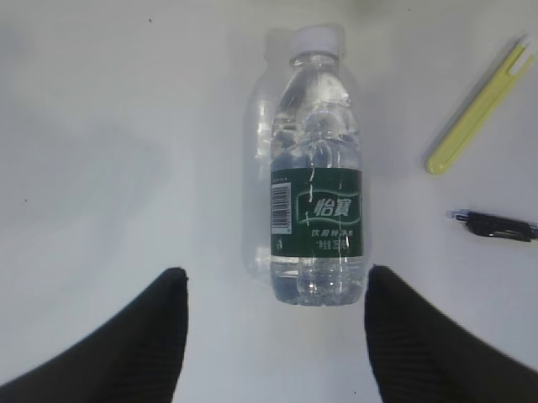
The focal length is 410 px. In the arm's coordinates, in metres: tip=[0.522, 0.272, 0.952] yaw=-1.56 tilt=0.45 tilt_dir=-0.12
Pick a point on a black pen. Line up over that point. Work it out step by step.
Black pen: at (486, 226)
Spot straight below the gripper: (257, 250)
Offset right in the image ≈ 0.165 m
Offset up in the image ≈ 0.020 m
Image right, in the arm's axes = (cos(yaw), sin(yaw)) = (cos(-1.56), sin(-1.56)) = (0.011, -1.000)
Image up, in the arm's axes = (-sin(yaw), cos(yaw)) = (1.000, 0.011)
Move = offset right · image right + offset up · image up = 0.165 · (0.011, -1.000) + 0.020 · (1.000, 0.011) = (0.022, -0.165) m
New position = tip + move = (0.522, 0.272) + (0.022, -0.165) = (0.544, 0.107) m
Distance to move = √(0.022² + (-0.165)²) = 0.166 m
Lined up already (within 0.02 m)? 0.166 ≥ 0.02, so no
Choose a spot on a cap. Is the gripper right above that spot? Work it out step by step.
Cap: at (316, 38)
Spot straight below the gripper: (257, 250)
Offset right in the image ≈ 0.035 m
Offset up in the image ≈ 0.141 m
Image right, in the arm's axes = (cos(yaw), sin(yaw)) = (cos(-1.56), sin(-1.56)) = (0.011, -1.000)
Image up, in the arm's axes = (-sin(yaw), cos(yaw)) = (1.000, 0.011)
Move = offset right · image right + offset up · image up = 0.035 · (0.011, -1.000) + 0.141 · (1.000, 0.011) = (0.141, -0.033) m
New position = tip + move = (0.522, 0.272) + (0.141, -0.033) = (0.663, 0.239) m
Distance to move = √(0.141² + (-0.033)²) = 0.145 m
Lined up (within 0.02 m)? 0.145 ≥ 0.02, so no
